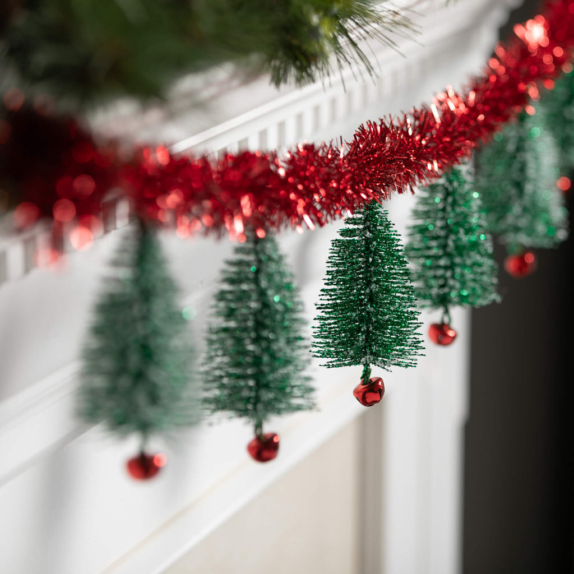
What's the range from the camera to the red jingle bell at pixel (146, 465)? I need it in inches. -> 11.2 inches.
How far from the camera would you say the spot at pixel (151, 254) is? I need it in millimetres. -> 273 millimetres.
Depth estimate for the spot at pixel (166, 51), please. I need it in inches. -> 10.0 inches.
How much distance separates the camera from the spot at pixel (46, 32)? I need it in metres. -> 0.244 metres.
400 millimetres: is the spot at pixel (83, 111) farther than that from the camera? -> No.
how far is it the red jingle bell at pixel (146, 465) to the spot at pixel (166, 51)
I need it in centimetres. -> 13.5 centimetres.
